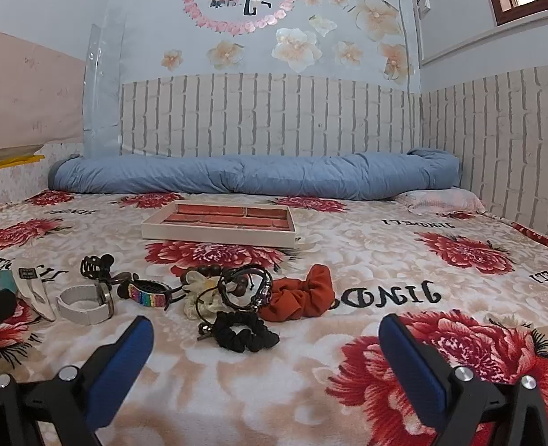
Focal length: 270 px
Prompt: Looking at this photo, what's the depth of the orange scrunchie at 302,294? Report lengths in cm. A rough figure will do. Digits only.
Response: 31

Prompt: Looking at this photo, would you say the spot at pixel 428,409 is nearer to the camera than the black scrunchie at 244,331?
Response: Yep.

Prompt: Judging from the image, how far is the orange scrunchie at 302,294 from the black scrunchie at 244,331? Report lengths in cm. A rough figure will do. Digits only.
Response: 10

